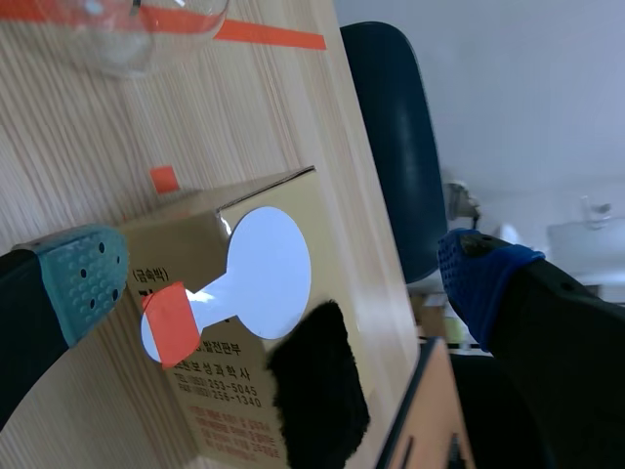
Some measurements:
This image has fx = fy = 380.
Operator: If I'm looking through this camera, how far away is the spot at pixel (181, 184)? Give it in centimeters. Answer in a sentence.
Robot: The spot at pixel (181, 184) lies at roughly 28.9 centimeters from the camera.
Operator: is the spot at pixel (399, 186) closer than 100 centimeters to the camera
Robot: yes
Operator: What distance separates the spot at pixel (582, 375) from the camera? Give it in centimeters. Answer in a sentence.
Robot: The depth of the spot at pixel (582, 375) is 6.6 centimeters.
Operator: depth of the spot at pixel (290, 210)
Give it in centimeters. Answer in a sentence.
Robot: From the lens, the spot at pixel (290, 210) is about 22.5 centimeters away.
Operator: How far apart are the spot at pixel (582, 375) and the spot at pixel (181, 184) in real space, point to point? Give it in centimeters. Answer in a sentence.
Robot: The spot at pixel (582, 375) and the spot at pixel (181, 184) are 27.6 centimeters apart.
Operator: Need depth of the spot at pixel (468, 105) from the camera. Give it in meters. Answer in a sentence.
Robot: The estimated depth of the spot at pixel (468, 105) from the camera is 1.588 meters.
